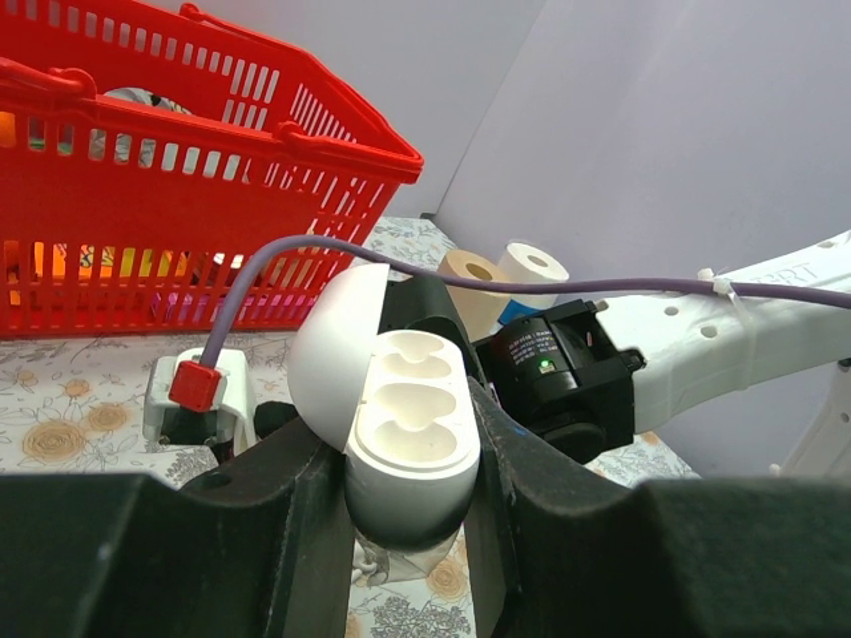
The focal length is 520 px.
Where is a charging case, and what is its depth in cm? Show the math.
Position in the image: (386, 398)
Opposite edges: (329, 283), (453, 530)
Size in pixels = √((453 - 329)² + (530 - 283)²) = 276 px
Real size ≈ 5.6 cm
Depth = focal length × real size / size in pixels = 520 × 5.6 / 276 = 10.6 cm
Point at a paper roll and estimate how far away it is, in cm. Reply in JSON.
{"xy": [476, 306], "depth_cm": 67.0}
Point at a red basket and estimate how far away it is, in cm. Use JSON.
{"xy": [279, 153], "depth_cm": 41.0}
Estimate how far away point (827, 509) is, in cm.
3.3
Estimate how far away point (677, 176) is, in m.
0.779
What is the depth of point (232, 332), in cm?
56.3
